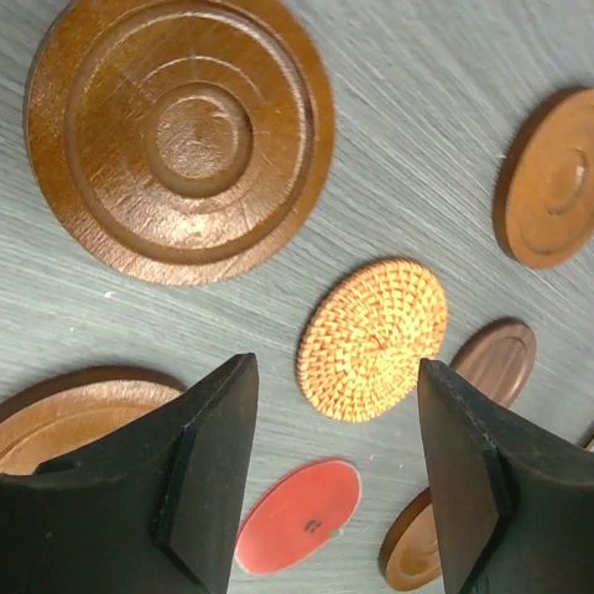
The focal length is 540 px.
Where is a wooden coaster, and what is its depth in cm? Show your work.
Position in the image: (180, 118)
Opposite edges: (27, 142), (333, 142)
Size in pixels = 333 - 27 = 306 px
Actual size ~ 10.8 cm
Depth = focal length * actual size / size in pixels = 540 * 10.8 / 306 = 19.1 cm
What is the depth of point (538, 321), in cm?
38.8
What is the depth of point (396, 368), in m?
0.31
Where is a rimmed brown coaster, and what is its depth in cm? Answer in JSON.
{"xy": [84, 402], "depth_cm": 20.5}
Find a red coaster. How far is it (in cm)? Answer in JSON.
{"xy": [307, 506], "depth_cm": 32.7}
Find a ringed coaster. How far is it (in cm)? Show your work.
Position in the image: (376, 328)
Opposite edges: (322, 413), (421, 264)
Size in pixels = sqrt((421 - 322)**2 + (413 - 264)**2) = 179 px
Actual size ~ 9.6 cm
Depth = focal length * actual size / size in pixels = 540 * 9.6 / 179 = 29.0 cm
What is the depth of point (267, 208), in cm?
21.5
